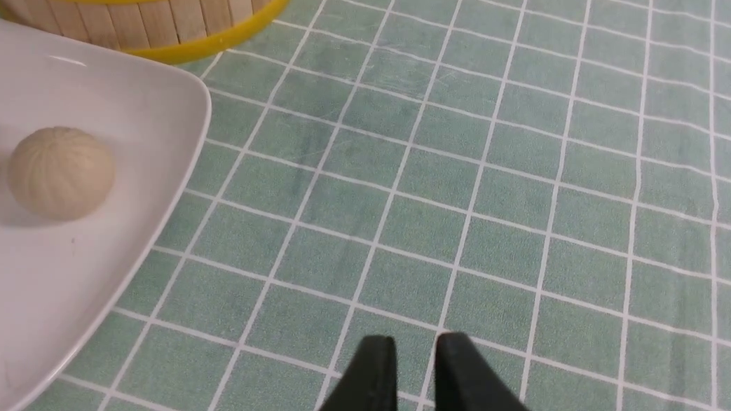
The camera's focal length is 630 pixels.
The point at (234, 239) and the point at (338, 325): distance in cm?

8.0 centimetres

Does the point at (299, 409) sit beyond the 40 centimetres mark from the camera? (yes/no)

No

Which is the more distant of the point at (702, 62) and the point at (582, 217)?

The point at (702, 62)

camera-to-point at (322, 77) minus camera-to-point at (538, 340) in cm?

10.5 centimetres

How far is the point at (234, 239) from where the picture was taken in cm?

36.6 centimetres

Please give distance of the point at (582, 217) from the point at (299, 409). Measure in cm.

20.5 centimetres

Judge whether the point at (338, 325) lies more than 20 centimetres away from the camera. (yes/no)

Yes

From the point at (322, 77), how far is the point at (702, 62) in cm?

28.7 centimetres

